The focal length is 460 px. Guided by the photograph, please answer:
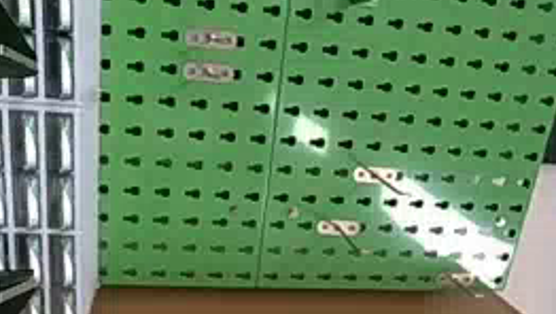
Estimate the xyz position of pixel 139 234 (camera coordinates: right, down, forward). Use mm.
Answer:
(-243, 135, 777)

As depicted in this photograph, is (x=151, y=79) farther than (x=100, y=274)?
No

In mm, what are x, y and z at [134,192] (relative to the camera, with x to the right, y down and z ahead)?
(-247, 60, 767)

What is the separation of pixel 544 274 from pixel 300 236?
2.226ft

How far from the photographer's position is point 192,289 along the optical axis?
2.763 ft

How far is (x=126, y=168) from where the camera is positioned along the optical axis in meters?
0.74

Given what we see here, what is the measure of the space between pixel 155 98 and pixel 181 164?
11.7cm

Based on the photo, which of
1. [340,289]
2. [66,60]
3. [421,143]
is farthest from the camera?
[340,289]

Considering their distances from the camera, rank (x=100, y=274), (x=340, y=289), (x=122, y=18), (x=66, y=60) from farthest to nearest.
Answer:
(x=340, y=289) > (x=100, y=274) > (x=122, y=18) > (x=66, y=60)

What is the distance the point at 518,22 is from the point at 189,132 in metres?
0.58

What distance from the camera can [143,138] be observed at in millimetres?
735

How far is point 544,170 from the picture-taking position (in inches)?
41.63

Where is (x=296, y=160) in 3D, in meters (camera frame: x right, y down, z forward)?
(0.029, 0.006, 0.798)

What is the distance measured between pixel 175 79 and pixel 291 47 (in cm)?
19.3

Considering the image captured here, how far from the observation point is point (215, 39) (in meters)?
0.72

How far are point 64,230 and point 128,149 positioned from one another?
19.1 centimetres

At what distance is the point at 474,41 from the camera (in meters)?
0.81

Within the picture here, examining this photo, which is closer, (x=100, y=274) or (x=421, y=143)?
(x=100, y=274)

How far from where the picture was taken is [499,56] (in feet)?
2.69

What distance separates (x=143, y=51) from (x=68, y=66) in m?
0.18

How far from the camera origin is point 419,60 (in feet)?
2.63

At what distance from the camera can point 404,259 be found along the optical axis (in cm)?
89.5

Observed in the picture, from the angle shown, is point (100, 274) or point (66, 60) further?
point (100, 274)
